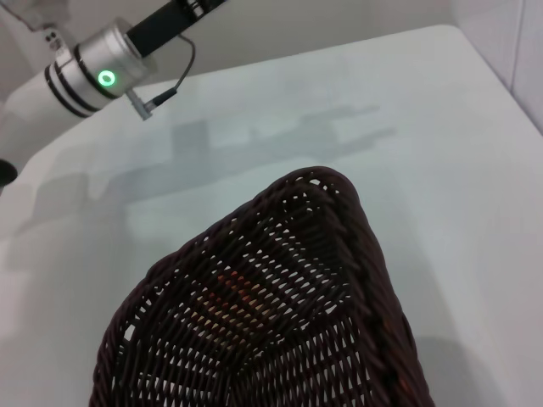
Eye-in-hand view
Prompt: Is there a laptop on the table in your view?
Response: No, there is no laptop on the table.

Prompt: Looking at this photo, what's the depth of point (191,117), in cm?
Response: 69.6 cm

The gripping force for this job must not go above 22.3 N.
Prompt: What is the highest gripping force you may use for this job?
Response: You may use a gripping force of up to 22.3 N.

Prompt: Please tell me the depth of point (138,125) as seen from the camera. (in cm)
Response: 70.7 cm

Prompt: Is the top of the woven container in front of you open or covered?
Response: Open

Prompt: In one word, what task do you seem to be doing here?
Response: Picking

